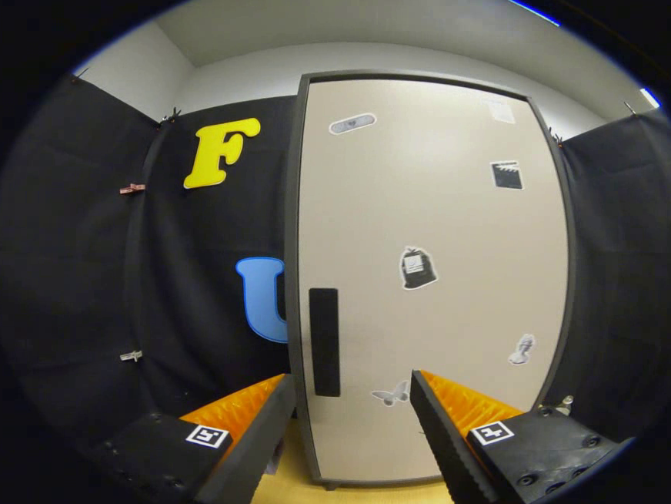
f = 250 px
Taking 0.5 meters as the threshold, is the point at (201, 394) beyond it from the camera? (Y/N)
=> Y.
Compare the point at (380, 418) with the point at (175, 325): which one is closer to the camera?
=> point at (380, 418)
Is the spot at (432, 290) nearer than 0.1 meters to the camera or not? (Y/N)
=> N.
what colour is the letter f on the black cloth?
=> bright yellow
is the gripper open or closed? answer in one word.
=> open
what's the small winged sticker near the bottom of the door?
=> it's a butterfly sticker.
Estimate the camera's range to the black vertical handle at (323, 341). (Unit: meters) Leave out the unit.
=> 0.263
